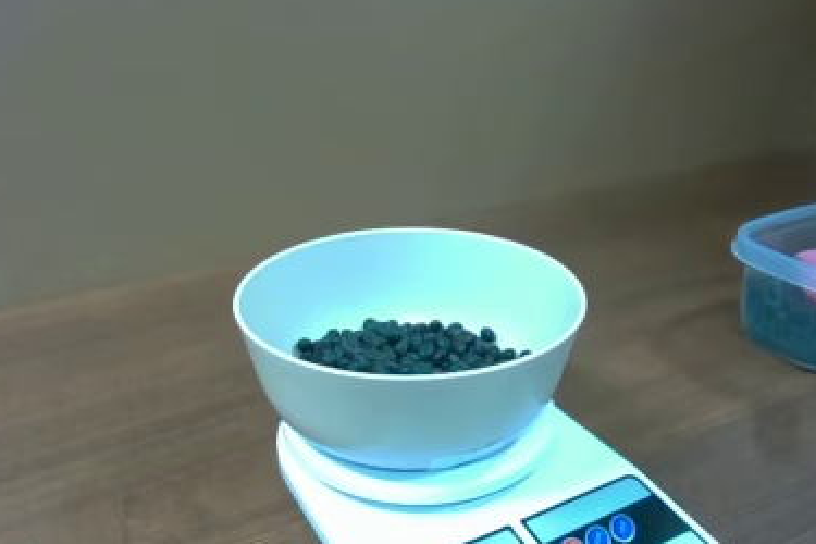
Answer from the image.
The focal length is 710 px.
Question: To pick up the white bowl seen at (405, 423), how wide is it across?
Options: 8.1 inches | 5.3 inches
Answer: 5.3 inches

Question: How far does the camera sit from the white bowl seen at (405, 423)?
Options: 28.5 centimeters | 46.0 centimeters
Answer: 28.5 centimeters

